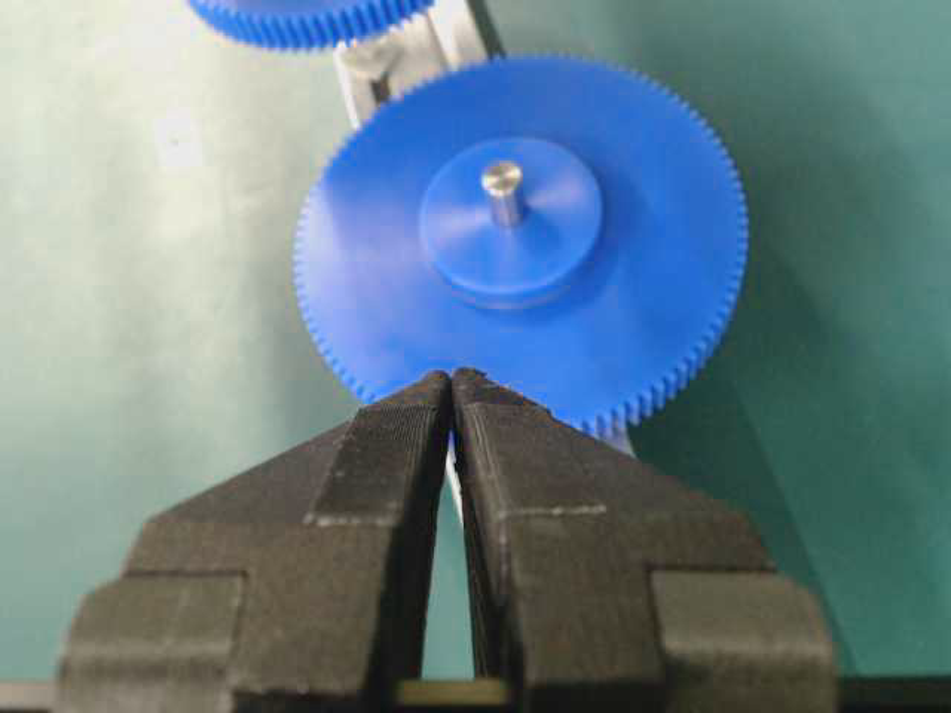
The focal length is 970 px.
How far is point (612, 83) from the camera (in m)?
0.33
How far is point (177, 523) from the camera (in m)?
0.08
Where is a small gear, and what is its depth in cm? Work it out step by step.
Position in the image: (586, 290)
Edge pixels: (304, 204), (744, 271)
Apparent span = sqrt((744 - 304)^2 + (271 - 204)^2) = 445 px
Physical span ≈ 14.6 cm
Depth = focal length * physical span / apparent span = 970 * 14.6 / 445 = 31.8 cm
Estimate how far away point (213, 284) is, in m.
0.39
